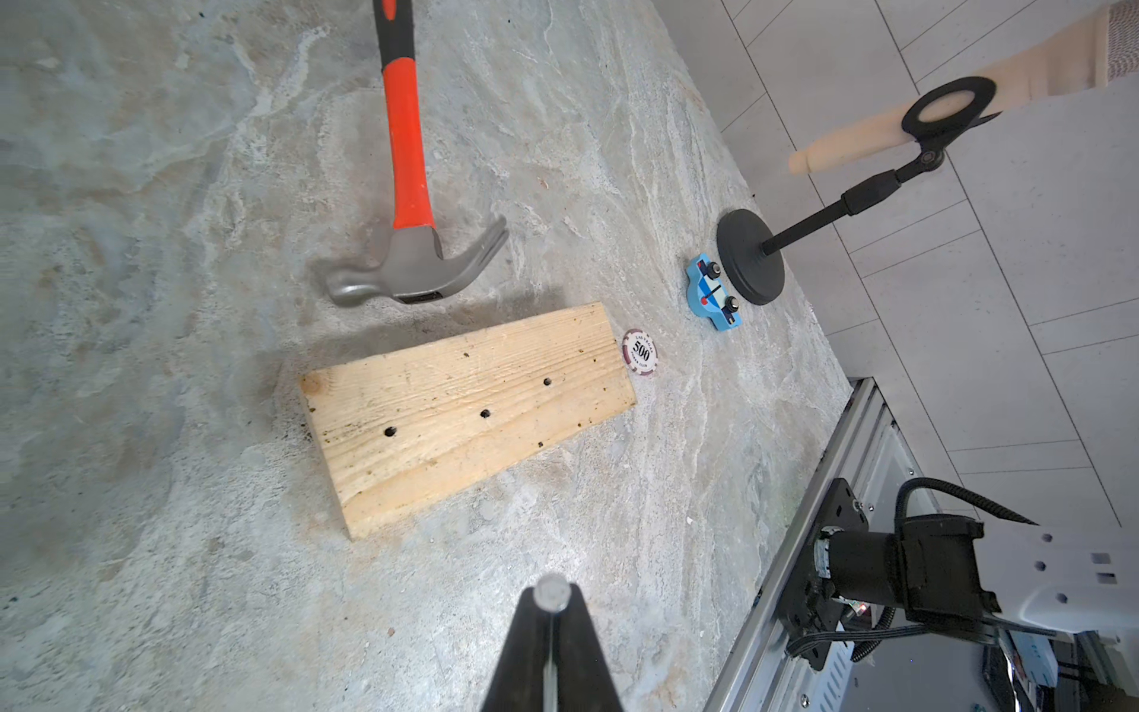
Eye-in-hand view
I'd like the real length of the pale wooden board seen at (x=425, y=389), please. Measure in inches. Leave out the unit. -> 7.6
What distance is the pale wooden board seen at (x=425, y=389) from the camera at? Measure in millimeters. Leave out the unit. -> 210
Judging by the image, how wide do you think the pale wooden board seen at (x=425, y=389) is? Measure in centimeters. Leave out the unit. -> 7.5
